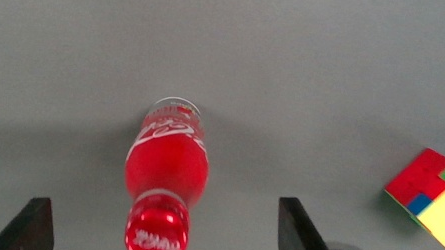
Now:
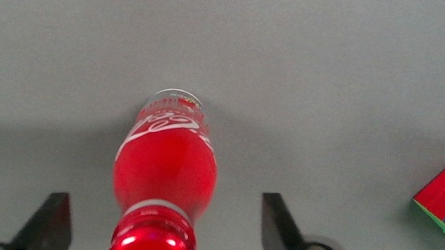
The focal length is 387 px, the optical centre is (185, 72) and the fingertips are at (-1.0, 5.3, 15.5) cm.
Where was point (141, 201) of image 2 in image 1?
[148, 190]
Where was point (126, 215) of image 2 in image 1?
[137, 201]
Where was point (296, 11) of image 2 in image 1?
[278, 28]
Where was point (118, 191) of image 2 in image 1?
[129, 183]
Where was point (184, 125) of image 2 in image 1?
[181, 131]
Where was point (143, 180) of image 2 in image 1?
[149, 175]
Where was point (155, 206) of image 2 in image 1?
[159, 194]
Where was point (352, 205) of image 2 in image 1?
[331, 195]
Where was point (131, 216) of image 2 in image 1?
[141, 201]
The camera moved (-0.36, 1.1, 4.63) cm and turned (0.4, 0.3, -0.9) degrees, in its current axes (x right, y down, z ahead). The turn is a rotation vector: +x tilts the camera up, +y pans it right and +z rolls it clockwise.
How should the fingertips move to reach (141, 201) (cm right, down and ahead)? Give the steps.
In image 1: (148, 190)
Lens distortion: small
With the camera's turn undone = (148, 190) rotated by (-0.4, -0.3, 0.9) degrees = (144, 192)
Parallax in y = 192 - 201 = -9 px, too small to triangulate
Depth by eye ~ 14.6 cm
Right of the camera = (x - centre x) * depth / focal length = (141 - 185) * 14.6 / 387 = -1.7 cm
Down from the camera = (y - centre y) * depth / focal length = (201 - 72) * 14.6 / 387 = 4.9 cm
Offset = (right, down, depth) - fingertips = (-1.7, 4.9, 14.6) - (-1.0, 5.3, 15.5) = (-0.7, -0.4, -0.9) cm
Is that point where the fingertips would close? yes
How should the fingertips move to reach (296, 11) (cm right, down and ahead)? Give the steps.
In image 1: (278, 28)
Lens distortion: small
With the camera's turn undone = (278, 28) rotated by (-0.4, -0.3, 0.9) degrees = (276, 32)
Parallax in y = 32 - 11 = 21 px
Pixels from centre = 32 - 72 = -40 px
Depth = (focal length * move down - pixels from centre * move ahead) / parallax = (387 * 1.1 - (-40) * 4.63) / 21 = (425.7 - (-185.2)) / 21 = 610.9 / 21 = 29.1 cm
Right of the camera = (x - centre x) * depth / focal length = (296 - 185) * 29.1 / 387 = 8.3 cm
Down from the camera = (y - centre y) * depth / focal length = (11 - 72) * 29.1 / 387 = -4.6 cm
Offset = (right, down, depth) - fingertips = (8.3, -4.6, 29.1) - (-1.0, 5.3, 15.5) = (9.3, -9.9, 13.6) cm
Is that point where the fingertips would close? no
